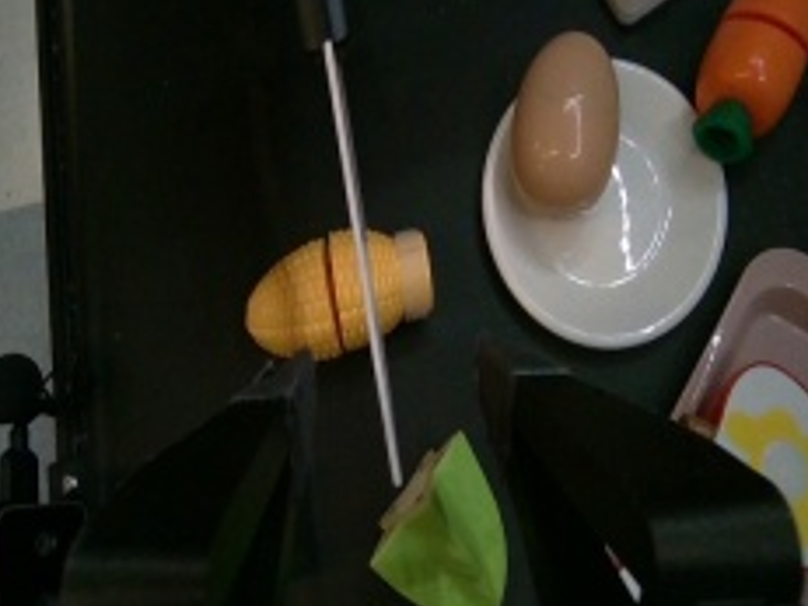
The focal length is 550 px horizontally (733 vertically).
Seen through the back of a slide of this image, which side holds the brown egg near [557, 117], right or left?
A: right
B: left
B
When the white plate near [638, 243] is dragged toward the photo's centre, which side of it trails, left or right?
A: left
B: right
B
